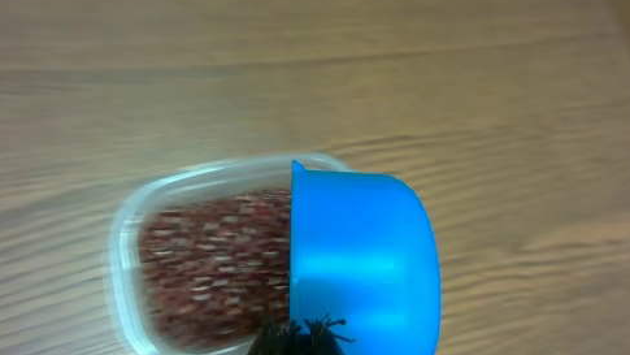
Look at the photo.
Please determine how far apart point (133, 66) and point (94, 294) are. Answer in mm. 177 mm.
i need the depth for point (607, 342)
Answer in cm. 37.2 cm.
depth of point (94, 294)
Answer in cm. 27.8 cm.
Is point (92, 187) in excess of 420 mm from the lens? Nope.
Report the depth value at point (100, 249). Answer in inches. 11.4 in.
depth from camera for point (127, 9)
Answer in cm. 35.0 cm.
